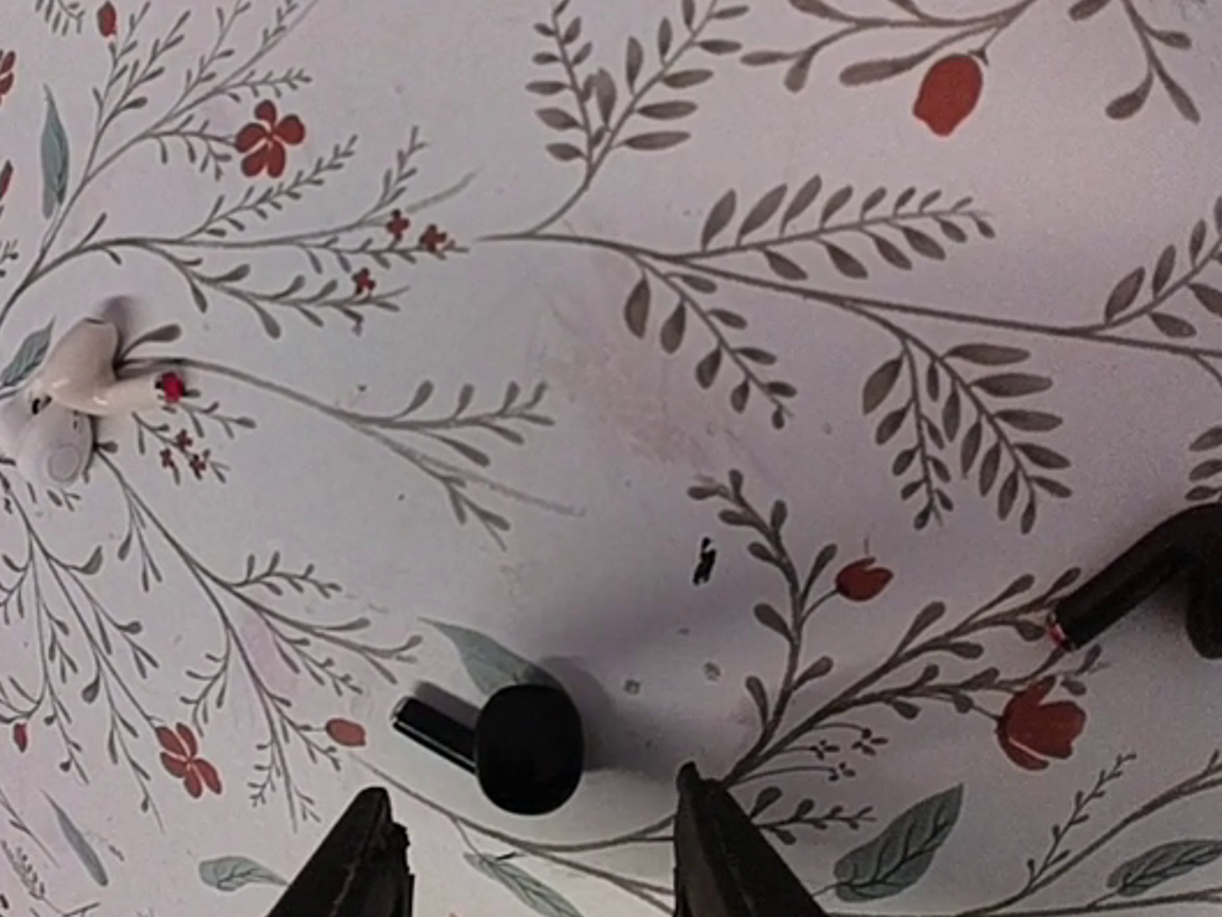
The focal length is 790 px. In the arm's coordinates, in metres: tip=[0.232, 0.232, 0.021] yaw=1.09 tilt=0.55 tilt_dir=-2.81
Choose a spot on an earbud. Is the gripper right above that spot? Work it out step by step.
Earbud: pixel (1211, 545)
Where the gripper would land: (561, 792)
Error right in the image ~ 0.083 m
Error up in the image ~ 0.036 m
Image right, in the arm's axes = (cos(yaw), sin(yaw)) = (cos(1.09), sin(1.09)) = (0.462, 0.887)
Image up, in the arm's axes = (-sin(yaw), cos(yaw)) = (-0.887, 0.462)
Move = error right * image right + error up * image up = 0.083 * (0.462, 0.887) + 0.036 * (-0.887, 0.462) = (0.006, 0.090) m
Goal = tip + move = (0.232, 0.232) + (0.006, 0.090) = (0.238, 0.322) m
Length of the move = sqrt(0.006**2 + 0.090**2) = 0.090 m
Lined up (within 0.02 m)? 0.090 >= 0.02, so no
